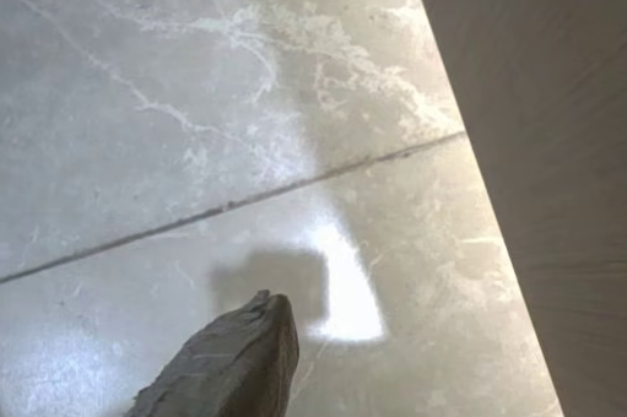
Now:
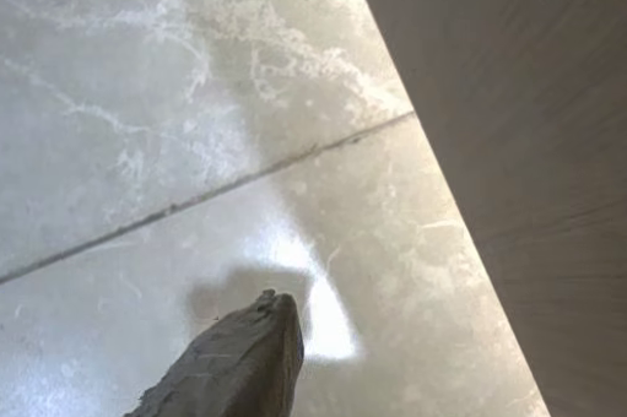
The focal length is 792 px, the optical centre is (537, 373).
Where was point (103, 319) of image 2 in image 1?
[156, 304]
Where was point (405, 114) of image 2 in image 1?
[455, 134]
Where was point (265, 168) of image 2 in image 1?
[319, 174]
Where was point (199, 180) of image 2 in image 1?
[257, 181]
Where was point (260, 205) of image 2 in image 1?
[312, 208]
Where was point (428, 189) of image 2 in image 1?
[471, 206]
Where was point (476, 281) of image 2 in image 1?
[508, 297]
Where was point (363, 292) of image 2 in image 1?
[400, 299]
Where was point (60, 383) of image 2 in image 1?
[111, 360]
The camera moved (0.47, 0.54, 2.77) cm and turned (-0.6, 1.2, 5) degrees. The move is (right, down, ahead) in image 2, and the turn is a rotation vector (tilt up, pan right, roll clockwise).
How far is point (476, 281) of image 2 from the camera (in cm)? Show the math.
Match in image 1: (508, 297)
Lens distortion: small
Corrected for the turn = (508, 297) rotated by (0.6, -1.2, -5) degrees = (484, 292)
Shift in y = 292 - 281 = 11 px
Pixels from centre = 292 - 373 = -81 px
Depth = (focal length · move down - pixels from centre · move ahead) / shift = (792 · 0.54 - (-81) · 2.77) / 11 = (427.68 - (-224.37)) / 11 = 652.05 / 11 = 59.3 cm
